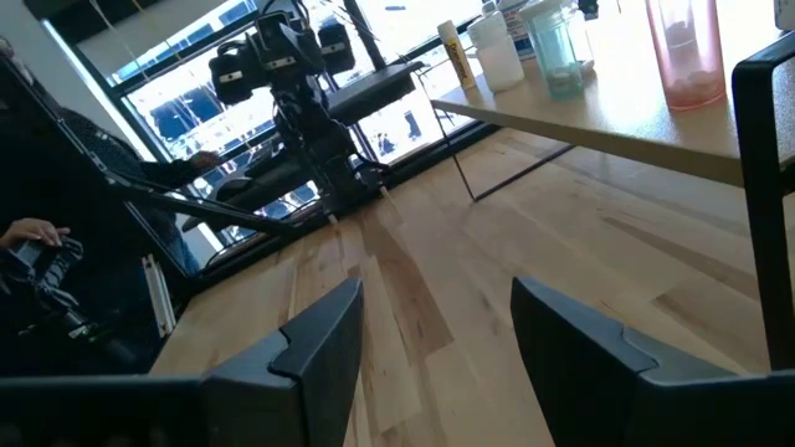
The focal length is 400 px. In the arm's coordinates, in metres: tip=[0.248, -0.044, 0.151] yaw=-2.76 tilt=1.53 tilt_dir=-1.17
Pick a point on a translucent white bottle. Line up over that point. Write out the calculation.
Translucent white bottle: at (492, 41)
Where the gripper would land: below the image
Gap right in the image ≈ 0.084 m
Gap up in the image ≈ 0.280 m
Image right, in the arm's axes = (cos(yaw), sin(yaw)) = (cos(-2.76), sin(-2.76)) = (-0.928, -0.372)
Image up, in the arm's axes = (-sin(yaw), cos(yaw)) = (0.372, -0.928)
Move = gap right × image right + gap up × image up = 0.084 × (-0.928, -0.372) + 0.280 × (0.372, -0.928) = (0.026, -0.291) m
Target = tip + move = (0.248, -0.044) + (0.026, -0.291) = (0.274, -0.335) m
Distance to move = √(0.026² + (-0.291)²) = 0.292 m
Lined up before moving (within 0.02 m)? 0.292 ≥ 0.02, so no
